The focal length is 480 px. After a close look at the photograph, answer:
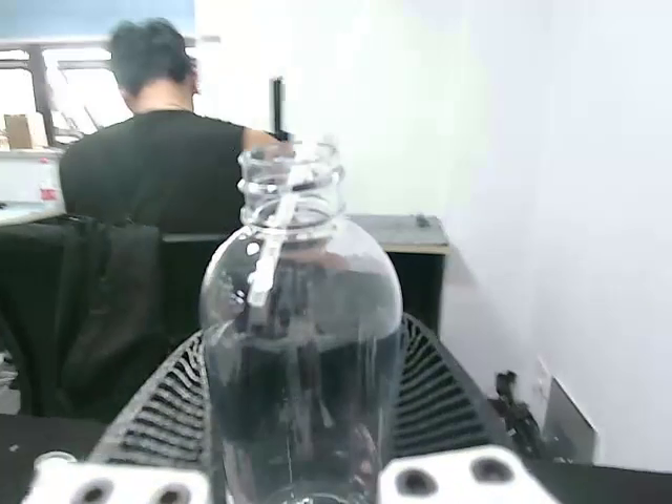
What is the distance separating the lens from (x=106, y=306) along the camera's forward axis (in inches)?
28.55

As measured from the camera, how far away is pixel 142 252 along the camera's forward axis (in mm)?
731

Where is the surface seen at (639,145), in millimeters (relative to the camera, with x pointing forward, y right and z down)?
(801, 520, -173)

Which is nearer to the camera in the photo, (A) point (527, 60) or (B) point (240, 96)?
(A) point (527, 60)

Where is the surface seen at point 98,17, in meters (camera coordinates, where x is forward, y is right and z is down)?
(2.194, -1.064, -1.061)

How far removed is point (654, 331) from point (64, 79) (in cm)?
257.7

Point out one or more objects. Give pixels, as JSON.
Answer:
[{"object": "tube", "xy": [267, 252]}, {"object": "bottle", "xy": [300, 347]}]

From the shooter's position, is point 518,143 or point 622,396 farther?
point 518,143

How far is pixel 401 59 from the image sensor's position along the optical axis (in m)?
1.661

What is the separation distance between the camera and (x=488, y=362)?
1611 millimetres

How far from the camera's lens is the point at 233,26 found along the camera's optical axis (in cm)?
178.0

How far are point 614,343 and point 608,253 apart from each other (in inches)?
6.61

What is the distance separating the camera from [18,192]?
91.41 inches

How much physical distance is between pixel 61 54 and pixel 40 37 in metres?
0.135

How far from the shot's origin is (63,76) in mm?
2324

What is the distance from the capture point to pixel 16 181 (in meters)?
2.309

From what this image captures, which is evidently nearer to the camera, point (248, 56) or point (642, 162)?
point (642, 162)

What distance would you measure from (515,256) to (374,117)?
2.290 feet
